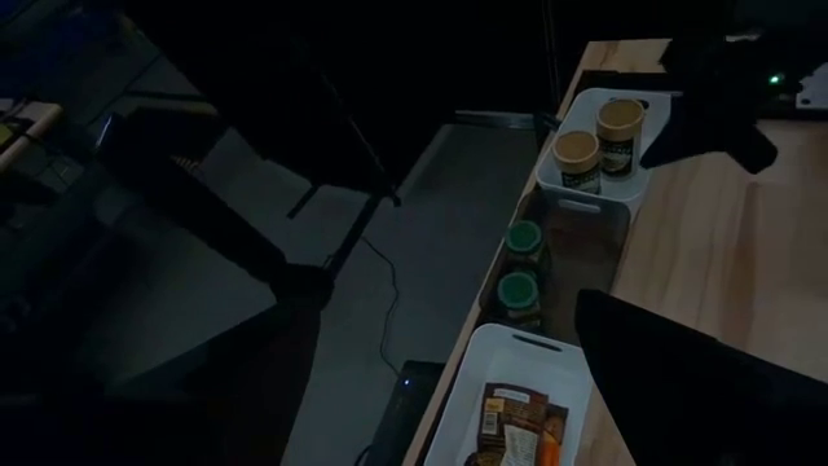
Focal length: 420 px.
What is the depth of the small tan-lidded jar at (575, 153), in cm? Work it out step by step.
Physical span ≈ 7.7 cm
Edges: (575, 131), (577, 189)
Apparent span = √((577 − 575)² + (189 − 131)²) = 58 px
Depth = focal length × physical span / apparent span = 420 × 7.7 / 58 = 55.8 cm
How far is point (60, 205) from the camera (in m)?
2.031
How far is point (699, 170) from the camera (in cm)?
59.3
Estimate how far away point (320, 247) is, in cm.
204.8
